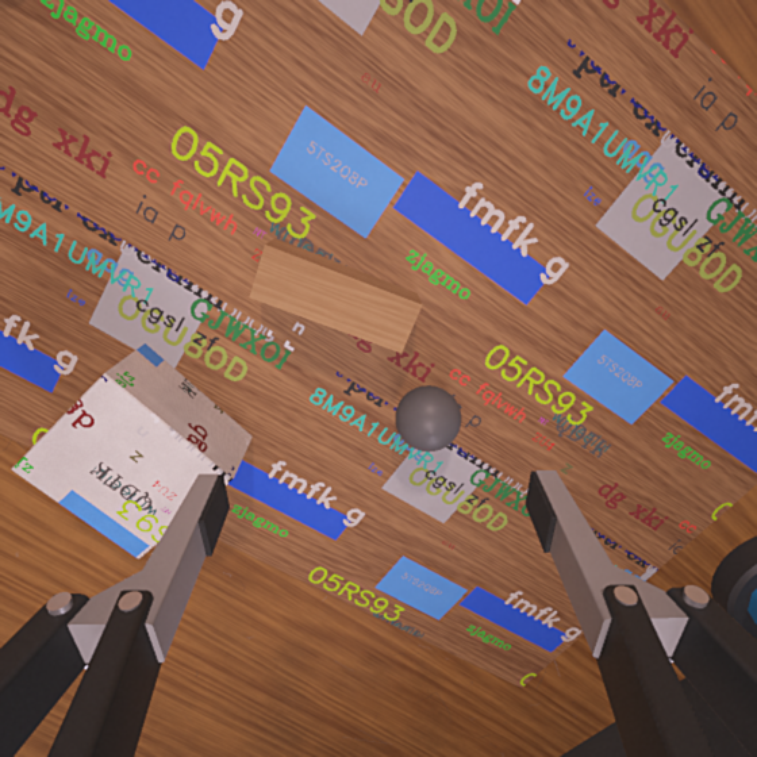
tcp to the ball along the approach axis, how far
[centimeters] 11.5 centimeters
Do I correct left or right to get aligned with the ball? right
Per the end effector's camera, does it need to go up or down to point at the block seen at (335, 295)? up
Nearer to the end effector: the surface at (444, 671) or the surface at (442, 177)? the surface at (442, 177)
Which way should the end effector shift to line up with the block seen at (335, 295), left or right? left
Hey, is the box seen at (134, 450) within 30 centimeters of your fingertips right now? yes
gripper to the surface at (131, 418): go left or go right? left
9 centimeters forward along the gripper axis — would that still leave it short of the block seen at (335, 295)? yes
